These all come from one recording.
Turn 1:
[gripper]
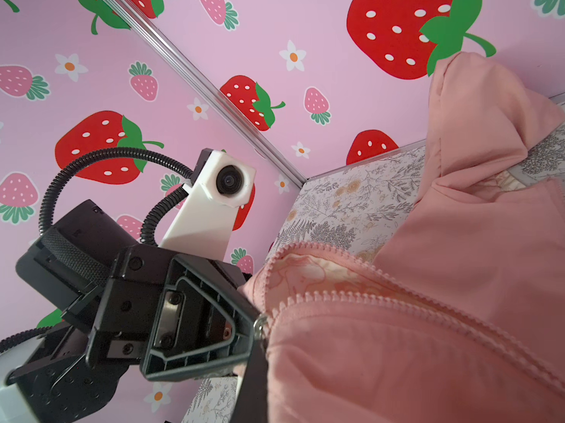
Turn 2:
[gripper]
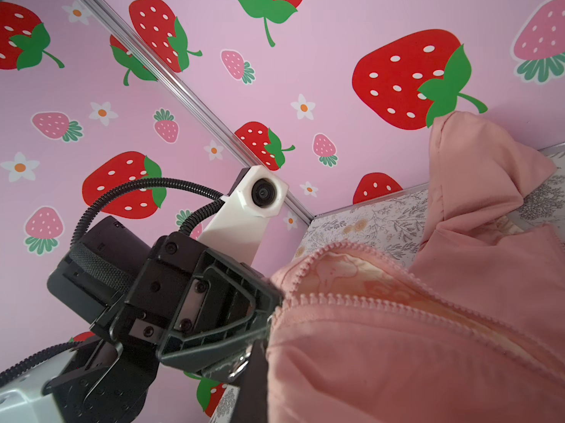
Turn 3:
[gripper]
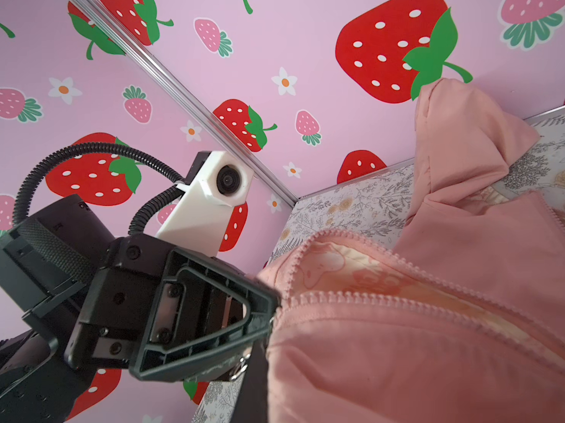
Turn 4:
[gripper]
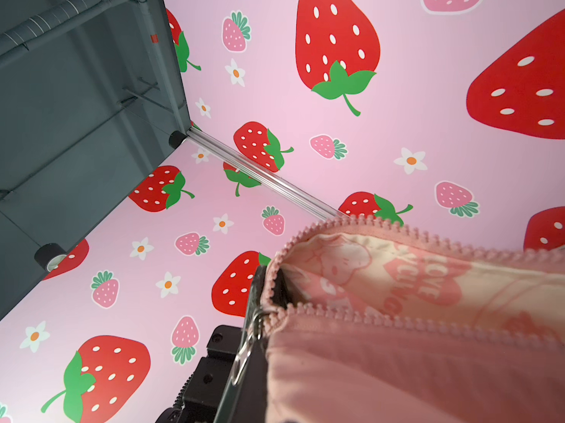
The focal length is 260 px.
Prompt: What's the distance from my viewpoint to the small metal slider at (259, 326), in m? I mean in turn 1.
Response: 0.097 meters.

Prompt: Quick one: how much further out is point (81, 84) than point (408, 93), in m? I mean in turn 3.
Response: 0.115 meters.

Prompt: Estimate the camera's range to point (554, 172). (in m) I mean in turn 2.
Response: 0.381 meters.

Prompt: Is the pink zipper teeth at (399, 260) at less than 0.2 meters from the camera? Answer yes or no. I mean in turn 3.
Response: Yes.

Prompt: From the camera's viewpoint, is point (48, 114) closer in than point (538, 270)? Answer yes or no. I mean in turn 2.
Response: No.

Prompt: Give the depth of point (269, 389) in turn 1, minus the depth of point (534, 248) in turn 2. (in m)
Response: -0.224 meters.

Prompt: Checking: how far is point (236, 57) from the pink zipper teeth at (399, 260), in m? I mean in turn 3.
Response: 0.607 meters.

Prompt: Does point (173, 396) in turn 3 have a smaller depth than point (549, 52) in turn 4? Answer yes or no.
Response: No.

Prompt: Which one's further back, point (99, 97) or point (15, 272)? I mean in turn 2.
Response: Point (99, 97).

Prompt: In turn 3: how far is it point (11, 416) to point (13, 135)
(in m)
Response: 0.607 meters.

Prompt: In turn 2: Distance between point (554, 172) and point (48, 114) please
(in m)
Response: 0.979 meters.

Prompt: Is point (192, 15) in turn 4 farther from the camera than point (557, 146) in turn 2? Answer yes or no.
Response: Yes.

